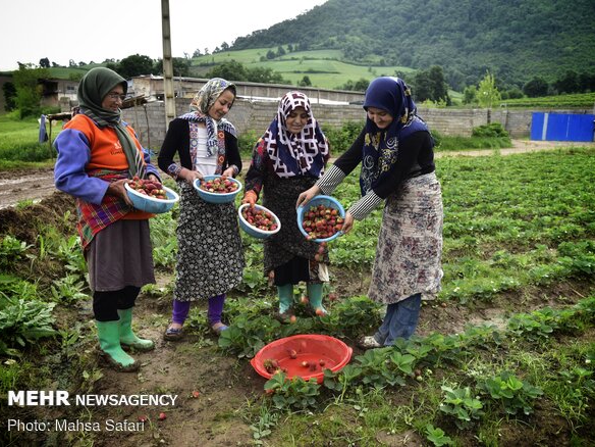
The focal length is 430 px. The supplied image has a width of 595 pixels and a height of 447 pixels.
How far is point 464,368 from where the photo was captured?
2798mm

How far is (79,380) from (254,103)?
576 inches

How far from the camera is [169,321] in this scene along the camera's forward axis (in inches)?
149

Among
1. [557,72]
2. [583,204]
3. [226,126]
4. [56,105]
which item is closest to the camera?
[226,126]

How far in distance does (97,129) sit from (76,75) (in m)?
53.3

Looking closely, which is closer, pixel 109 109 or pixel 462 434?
pixel 462 434

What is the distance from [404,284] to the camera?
289 centimetres

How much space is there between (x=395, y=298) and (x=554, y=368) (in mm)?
1171

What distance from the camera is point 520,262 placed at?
4884 mm

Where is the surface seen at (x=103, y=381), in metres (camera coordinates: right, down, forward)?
(-1.28, 1.04, 2.84)

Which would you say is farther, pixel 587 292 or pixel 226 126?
pixel 587 292

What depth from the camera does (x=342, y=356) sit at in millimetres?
2897

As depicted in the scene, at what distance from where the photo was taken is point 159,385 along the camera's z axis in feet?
9.33

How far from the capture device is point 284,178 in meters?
3.39

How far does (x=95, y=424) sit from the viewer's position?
249 centimetres

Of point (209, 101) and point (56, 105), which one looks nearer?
point (209, 101)

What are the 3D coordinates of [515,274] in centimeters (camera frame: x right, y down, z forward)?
(237, 55, 466)

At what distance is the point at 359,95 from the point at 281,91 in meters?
9.85

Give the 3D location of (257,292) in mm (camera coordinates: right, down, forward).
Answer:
(-396, 678, 4243)

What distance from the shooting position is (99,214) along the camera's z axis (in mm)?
2738

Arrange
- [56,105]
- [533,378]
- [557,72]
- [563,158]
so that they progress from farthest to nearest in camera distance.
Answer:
[557,72], [56,105], [563,158], [533,378]

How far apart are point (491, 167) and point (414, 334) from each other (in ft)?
35.5

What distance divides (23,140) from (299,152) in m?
16.6
